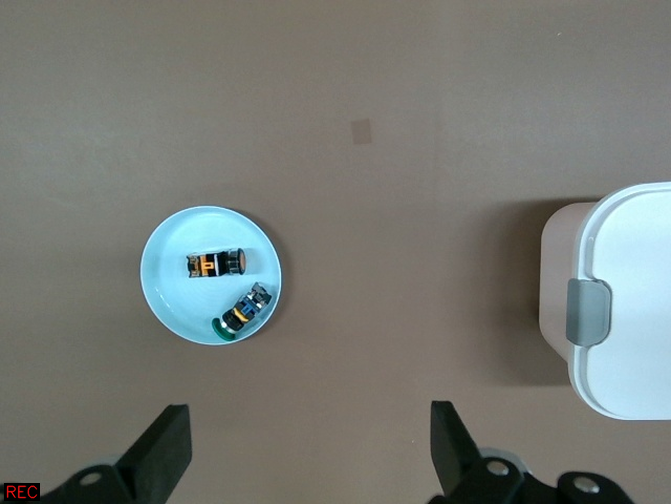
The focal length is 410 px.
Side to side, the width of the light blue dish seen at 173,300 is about 18.4 cm.
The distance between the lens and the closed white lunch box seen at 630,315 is 38.3 cm.
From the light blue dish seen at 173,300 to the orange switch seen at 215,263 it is 9.7 cm.
